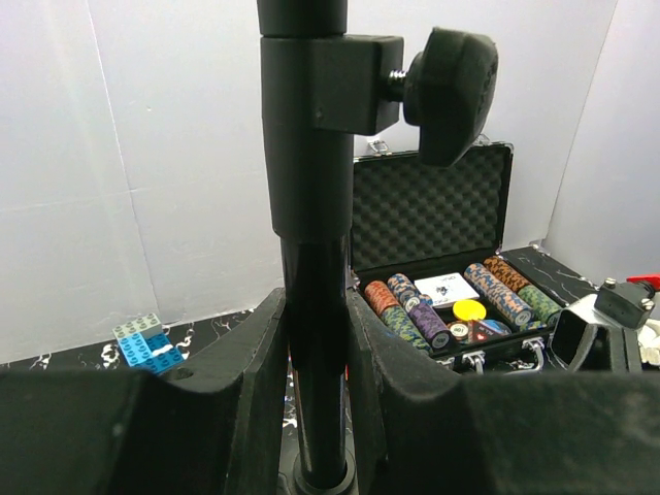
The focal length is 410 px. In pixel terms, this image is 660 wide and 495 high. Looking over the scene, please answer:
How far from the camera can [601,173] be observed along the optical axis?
0.720m

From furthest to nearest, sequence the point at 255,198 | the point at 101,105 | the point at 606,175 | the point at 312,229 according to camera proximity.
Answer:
the point at 606,175 > the point at 255,198 > the point at 101,105 > the point at 312,229

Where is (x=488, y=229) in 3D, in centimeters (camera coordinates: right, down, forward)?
(30.9, -4.0, 74.9)

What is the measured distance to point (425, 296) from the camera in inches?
26.11

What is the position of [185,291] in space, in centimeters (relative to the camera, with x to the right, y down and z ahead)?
(-22.2, 6.5, 65.1)

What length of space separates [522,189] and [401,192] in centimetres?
28.6

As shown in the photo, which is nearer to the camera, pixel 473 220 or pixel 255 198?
pixel 255 198

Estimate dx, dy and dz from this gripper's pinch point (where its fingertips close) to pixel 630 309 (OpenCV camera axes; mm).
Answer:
(160, 12, 55)

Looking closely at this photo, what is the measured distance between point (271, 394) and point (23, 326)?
2.172 feet

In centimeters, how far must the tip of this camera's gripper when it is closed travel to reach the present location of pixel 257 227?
50.7

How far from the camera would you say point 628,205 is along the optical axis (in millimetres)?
682

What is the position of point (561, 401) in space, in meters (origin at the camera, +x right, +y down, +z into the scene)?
(0.019, 0.012, 0.033)

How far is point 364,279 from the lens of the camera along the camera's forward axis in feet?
2.298

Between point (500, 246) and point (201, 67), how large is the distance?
0.593 meters

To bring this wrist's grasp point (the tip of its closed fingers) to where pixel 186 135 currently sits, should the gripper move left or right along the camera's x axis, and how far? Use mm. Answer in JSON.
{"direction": "left", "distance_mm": 184}

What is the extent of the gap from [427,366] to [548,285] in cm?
76.5

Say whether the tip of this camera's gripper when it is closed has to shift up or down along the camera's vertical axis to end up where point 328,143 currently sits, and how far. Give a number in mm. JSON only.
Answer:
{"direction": "up", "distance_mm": 43}

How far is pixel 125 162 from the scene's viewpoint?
0.538m

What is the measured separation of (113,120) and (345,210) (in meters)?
0.512

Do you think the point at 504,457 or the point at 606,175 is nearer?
the point at 504,457

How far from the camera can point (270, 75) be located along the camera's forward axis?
90 millimetres

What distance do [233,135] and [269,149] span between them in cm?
50.3

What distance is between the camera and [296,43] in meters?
0.083

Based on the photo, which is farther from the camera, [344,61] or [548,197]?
[548,197]

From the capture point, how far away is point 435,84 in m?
0.077

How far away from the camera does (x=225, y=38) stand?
51.3 centimetres

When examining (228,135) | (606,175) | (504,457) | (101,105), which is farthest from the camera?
(606,175)
